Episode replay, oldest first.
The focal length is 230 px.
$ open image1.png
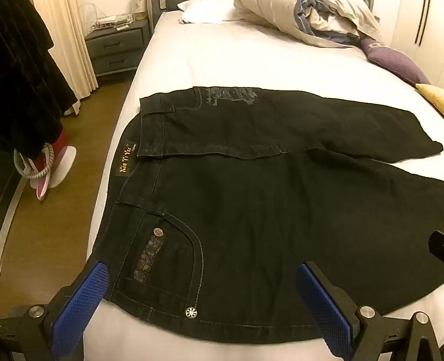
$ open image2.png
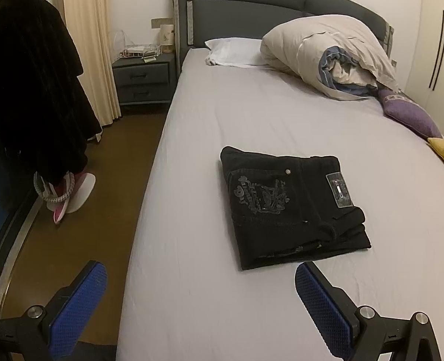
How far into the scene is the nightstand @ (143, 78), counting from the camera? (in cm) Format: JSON {"estimate_cm": 166.9}
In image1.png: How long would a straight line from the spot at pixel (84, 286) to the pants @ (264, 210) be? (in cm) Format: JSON {"estimate_cm": 21.3}
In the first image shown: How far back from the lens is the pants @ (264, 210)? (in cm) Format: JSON {"estimate_cm": 26.1}
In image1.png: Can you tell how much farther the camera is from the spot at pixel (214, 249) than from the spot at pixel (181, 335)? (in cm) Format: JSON {"estimate_cm": 5.6}
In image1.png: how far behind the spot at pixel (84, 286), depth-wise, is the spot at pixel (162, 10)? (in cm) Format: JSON {"estimate_cm": 141.4}
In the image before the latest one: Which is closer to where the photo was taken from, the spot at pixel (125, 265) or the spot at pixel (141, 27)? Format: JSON {"estimate": "spot at pixel (125, 265)"}
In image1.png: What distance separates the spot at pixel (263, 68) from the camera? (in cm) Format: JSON {"estimate_cm": 64.3}
